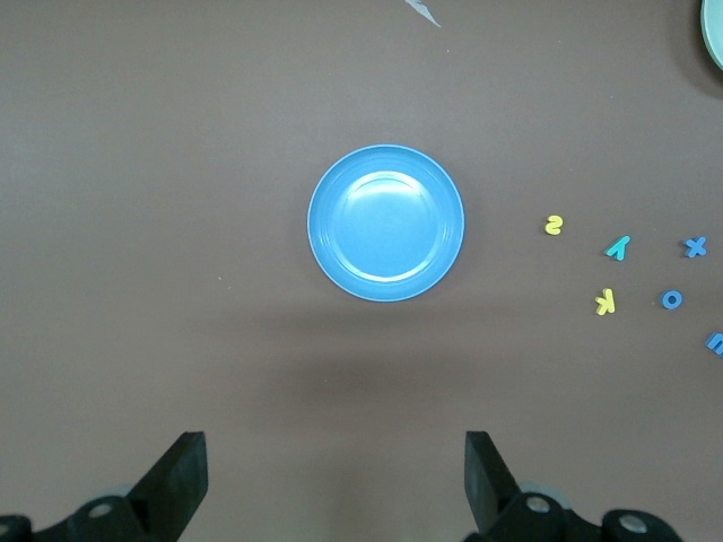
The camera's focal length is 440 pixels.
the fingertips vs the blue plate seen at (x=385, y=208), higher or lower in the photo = lower
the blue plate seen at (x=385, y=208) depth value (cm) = 57
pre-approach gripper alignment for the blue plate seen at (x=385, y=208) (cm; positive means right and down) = +4, -11
